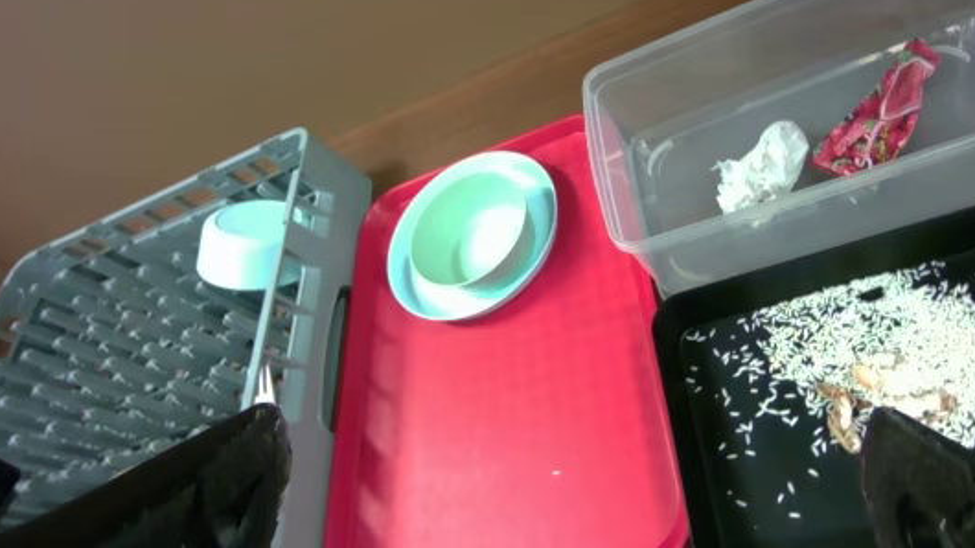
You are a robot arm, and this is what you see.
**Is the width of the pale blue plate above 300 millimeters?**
No.

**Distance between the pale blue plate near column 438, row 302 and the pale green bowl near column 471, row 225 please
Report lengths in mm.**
85

